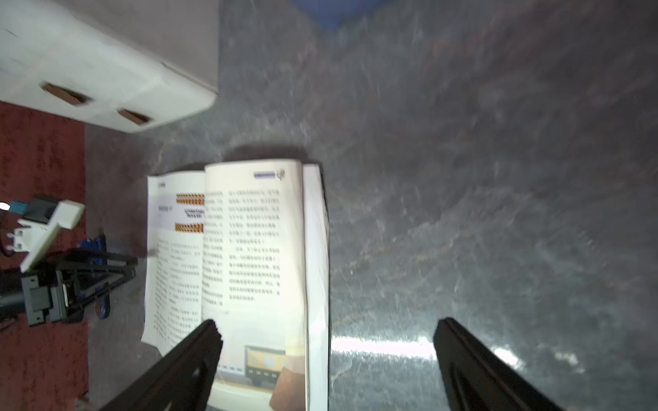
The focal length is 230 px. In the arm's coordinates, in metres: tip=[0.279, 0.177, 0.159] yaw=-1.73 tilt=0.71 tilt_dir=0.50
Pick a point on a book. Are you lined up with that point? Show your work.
Book: pixel (238, 244)
Where the gripper would land if it went straight down: (397, 270)
Gap right in the picture ≈ -0.176 m
Gap up in the picture ≈ 0.017 m
Picture right, in the arm's axes = (cos(yaw), sin(yaw)) = (cos(-1.73), sin(-1.73)) = (-0.159, -0.987)
Picture up, in the arm's axes = (-sin(yaw), cos(yaw)) = (0.987, -0.159)
Move = gap right · picture right + gap up · picture up = -0.176 · (-0.159, -0.987) + 0.017 · (0.987, -0.159) = (0.045, 0.171) m
Goal = tip + move = (0.279, 0.177) + (0.045, 0.171) = (0.324, 0.348) m
Distance to move = √(0.045² + 0.171²) = 0.177 m
Lined up (within 0.02 m)? 0.177 ≥ 0.02, so no
